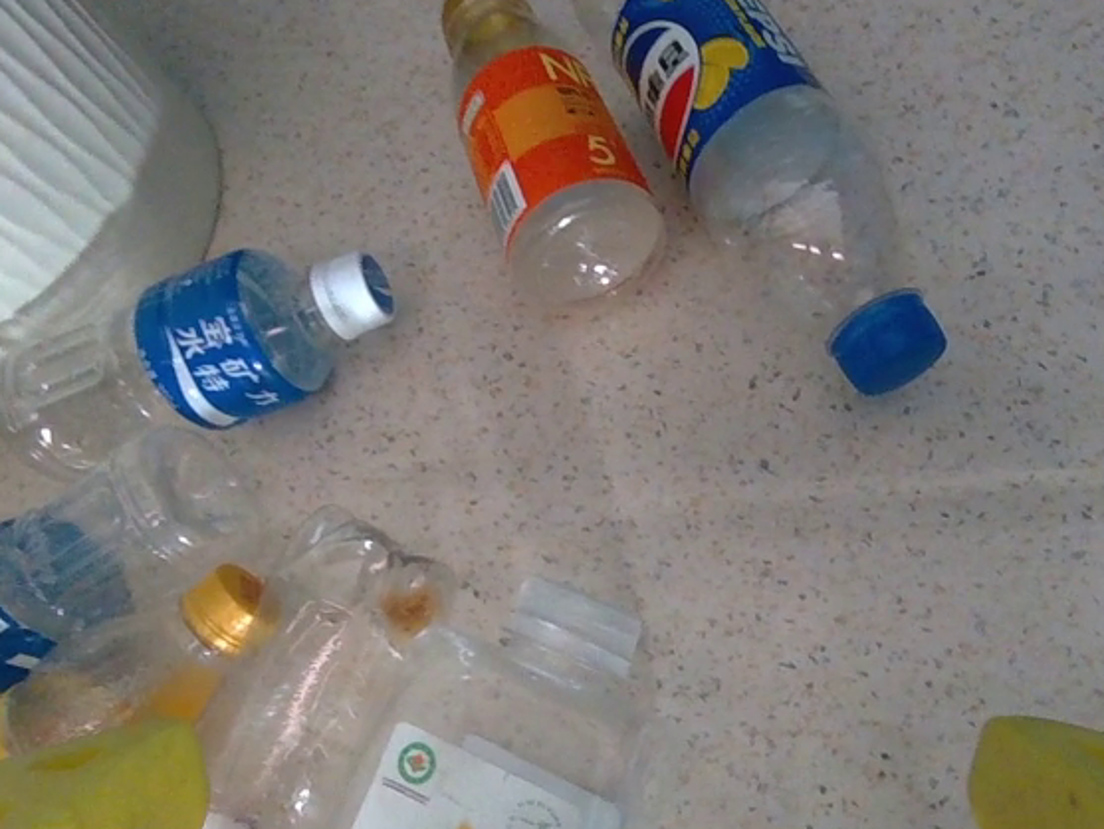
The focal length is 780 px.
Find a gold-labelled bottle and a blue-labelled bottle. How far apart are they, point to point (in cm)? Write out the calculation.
Gold-labelled bottle: pixel (577, 219), depth ≈ 25.9 cm
Blue-labelled bottle: pixel (145, 522), depth ≈ 27.0 cm
Difference across the image ≈ 18.3 cm
Depth difference = 27.0 − 25.9 = 1.1 cm
Total distance = √(difference across the image² + depth difference²) = √(18.3² + 1.1²) = 18.3 cm
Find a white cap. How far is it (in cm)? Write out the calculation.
Location: (353, 294)
Opposite edges: (335, 259), (370, 328)
Size in pixels = √((370 − 335)² + (328 − 259)²) = 77 px
Real size ≈ 2.9 cm
Distance from the camera = focal length × real size / size in pixels = 780 × 2.9 / 77 = 29.4 cm
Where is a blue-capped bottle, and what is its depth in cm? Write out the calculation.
Location: (224, 344)
Opposite edges: (13, 431), (385, 277)
Size in pixels = √((385 − 13)² + (431 − 277)²) = 403 px
Real size ≈ 15.7 cm
Distance from the camera = focal length × real size / size in pixels = 780 × 15.7 / 403 = 30.4 cm
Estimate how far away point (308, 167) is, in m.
0.385
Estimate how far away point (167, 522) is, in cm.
27.3
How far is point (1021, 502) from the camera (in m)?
0.244
